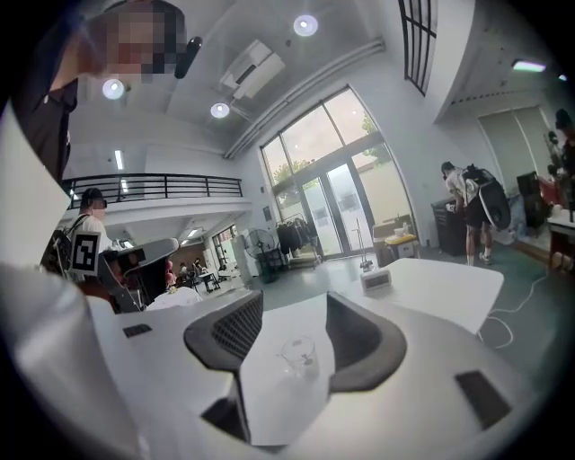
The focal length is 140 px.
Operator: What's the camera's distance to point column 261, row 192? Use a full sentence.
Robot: Point column 261, row 192 appears at a camera distance of 439 cm.
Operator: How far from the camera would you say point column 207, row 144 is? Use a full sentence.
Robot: In this image, the depth of point column 207, row 144 is roughly 412 cm.
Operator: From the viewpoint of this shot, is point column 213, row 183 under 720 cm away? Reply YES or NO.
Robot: YES
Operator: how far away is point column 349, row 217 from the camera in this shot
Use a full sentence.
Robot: In camera coordinates, point column 349, row 217 has a depth of 320 cm.
